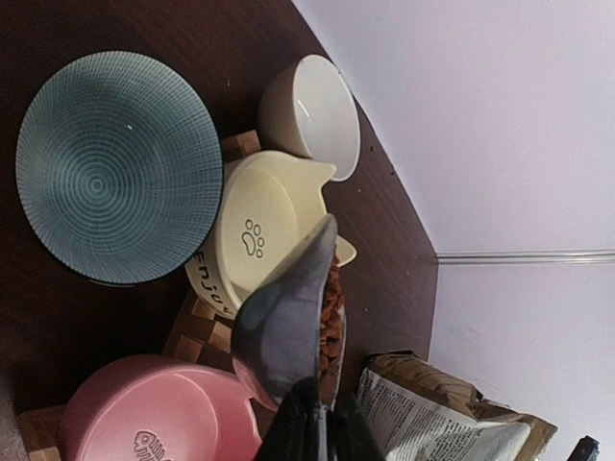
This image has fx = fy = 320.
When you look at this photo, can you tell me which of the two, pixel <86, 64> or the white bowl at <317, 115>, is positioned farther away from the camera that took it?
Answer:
The white bowl at <317, 115>
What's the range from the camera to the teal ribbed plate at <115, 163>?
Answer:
Roughly 15.6 centimeters
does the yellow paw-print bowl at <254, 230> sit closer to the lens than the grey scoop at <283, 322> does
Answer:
No
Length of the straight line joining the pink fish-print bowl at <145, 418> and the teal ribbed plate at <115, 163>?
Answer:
Roughly 14.8 centimeters
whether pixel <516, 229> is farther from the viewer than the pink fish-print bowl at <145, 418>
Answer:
Yes
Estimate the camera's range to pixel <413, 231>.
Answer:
Roughly 71.8 centimeters
